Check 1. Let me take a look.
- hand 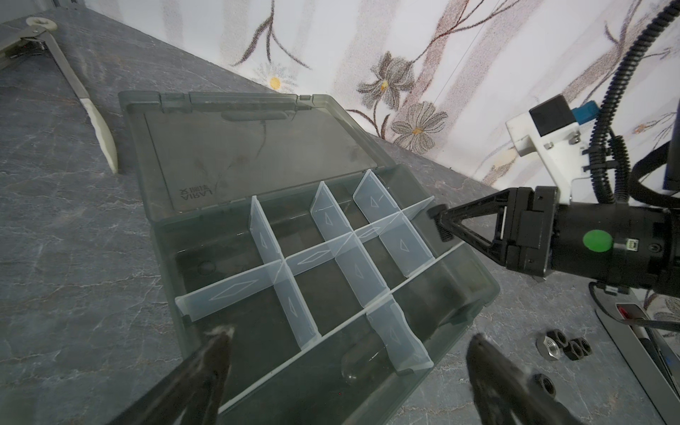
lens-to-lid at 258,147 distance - 32.0 cm.
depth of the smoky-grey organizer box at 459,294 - 31.1 cm.
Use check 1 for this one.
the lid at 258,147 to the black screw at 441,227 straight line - 25.2 cm.
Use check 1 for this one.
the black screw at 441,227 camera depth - 26.7 cm.
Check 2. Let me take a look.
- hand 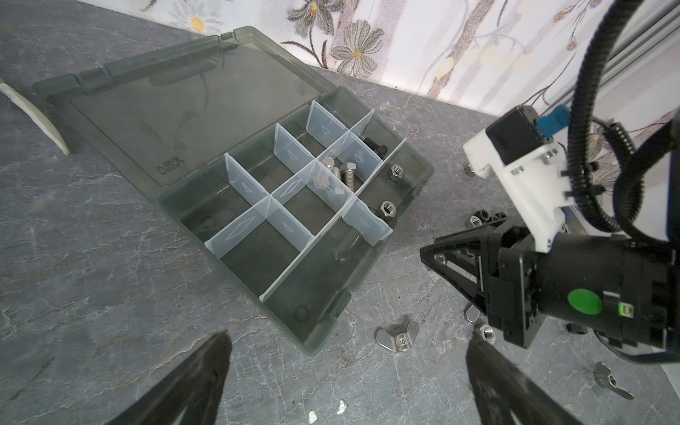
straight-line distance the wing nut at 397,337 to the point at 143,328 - 25.0 cm.
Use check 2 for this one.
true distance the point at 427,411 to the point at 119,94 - 50.4 cm.
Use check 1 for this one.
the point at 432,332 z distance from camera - 26.7 cm.
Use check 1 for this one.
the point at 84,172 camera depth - 22.5 cm.
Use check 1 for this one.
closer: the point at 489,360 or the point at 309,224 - The point at 489,360.
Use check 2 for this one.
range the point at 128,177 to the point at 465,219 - 46.5 cm.
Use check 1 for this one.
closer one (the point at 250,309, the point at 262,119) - The point at 250,309.
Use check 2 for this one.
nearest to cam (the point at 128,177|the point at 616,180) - The point at 616,180.
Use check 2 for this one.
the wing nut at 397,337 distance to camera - 27.3 cm.
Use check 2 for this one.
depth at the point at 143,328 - 21.2 cm.
